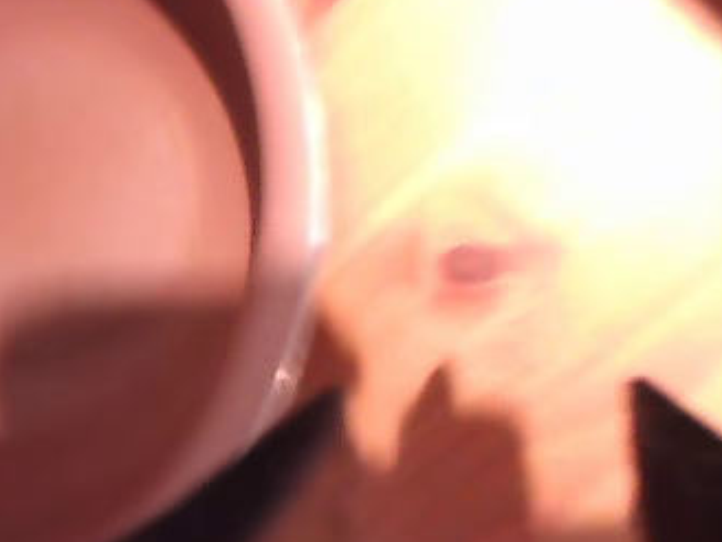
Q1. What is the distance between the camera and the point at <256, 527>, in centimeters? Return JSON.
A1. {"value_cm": 9.9}

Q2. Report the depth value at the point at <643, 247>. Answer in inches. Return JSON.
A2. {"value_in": 8.4}

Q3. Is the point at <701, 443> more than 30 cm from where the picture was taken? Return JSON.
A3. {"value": false}

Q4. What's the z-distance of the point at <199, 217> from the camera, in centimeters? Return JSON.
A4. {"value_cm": 20.4}

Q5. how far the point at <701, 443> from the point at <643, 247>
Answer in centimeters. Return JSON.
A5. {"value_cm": 11.1}

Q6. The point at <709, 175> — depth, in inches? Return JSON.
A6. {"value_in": 8.3}

